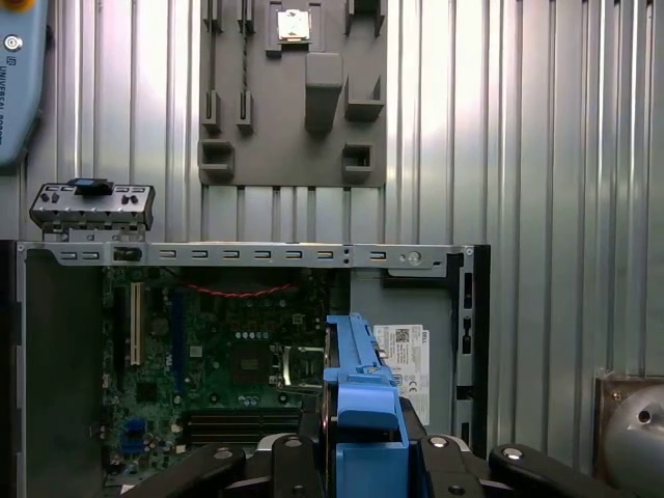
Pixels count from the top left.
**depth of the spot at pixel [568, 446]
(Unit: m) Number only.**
0.484

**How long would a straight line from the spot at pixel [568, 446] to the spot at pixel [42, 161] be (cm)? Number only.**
68.8

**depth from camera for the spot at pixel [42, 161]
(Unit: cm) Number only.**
44.8

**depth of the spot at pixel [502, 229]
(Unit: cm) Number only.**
47.7

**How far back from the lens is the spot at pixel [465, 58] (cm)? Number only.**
47.3

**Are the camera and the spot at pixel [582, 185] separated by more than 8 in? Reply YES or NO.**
YES.

